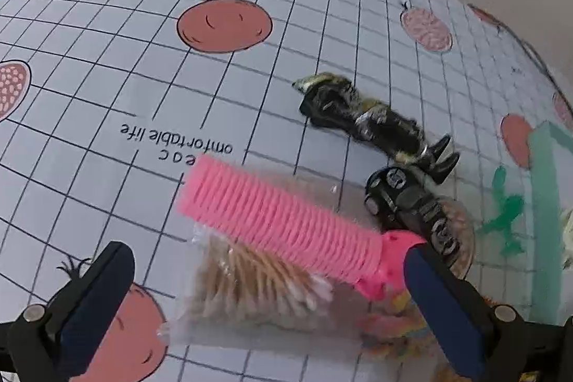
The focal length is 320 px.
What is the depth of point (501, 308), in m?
0.063
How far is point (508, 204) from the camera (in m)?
0.189
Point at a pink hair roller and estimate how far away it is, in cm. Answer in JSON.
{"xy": [226, 199], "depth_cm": 11.1}
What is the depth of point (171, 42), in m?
0.206
